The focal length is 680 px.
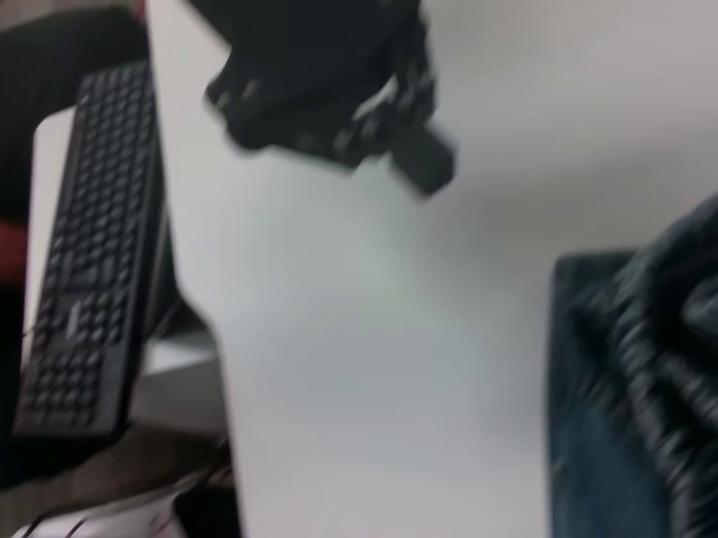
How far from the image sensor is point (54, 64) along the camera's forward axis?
0.76 m

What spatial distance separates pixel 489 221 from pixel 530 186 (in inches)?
1.11

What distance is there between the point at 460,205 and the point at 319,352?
0.12 m

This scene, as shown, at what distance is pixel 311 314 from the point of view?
0.39 metres

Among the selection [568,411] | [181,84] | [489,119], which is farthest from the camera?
[181,84]

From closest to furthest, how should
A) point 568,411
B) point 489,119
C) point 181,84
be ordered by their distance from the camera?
point 568,411 → point 489,119 → point 181,84

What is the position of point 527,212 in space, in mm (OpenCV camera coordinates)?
(86, -31, 362)

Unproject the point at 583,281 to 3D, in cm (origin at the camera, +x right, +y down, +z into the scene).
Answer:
(10.5, 0.6, 32.9)

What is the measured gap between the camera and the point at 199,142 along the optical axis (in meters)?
0.47

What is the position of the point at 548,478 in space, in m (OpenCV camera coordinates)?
(0.083, 0.095, 0.313)

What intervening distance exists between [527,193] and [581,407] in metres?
0.12

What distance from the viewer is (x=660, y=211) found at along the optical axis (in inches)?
13.24

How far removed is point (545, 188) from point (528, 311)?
68mm

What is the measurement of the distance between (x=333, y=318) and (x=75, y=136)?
0.47m

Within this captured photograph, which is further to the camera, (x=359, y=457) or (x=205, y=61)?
(x=205, y=61)

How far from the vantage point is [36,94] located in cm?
75.9

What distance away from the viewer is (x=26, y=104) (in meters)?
0.76

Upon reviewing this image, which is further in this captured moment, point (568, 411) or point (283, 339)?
point (283, 339)

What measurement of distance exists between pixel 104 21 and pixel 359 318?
1.883 feet

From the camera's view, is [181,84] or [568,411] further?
[181,84]

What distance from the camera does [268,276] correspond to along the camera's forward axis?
41.3 cm

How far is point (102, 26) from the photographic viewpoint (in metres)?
0.77

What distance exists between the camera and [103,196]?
67.1 centimetres
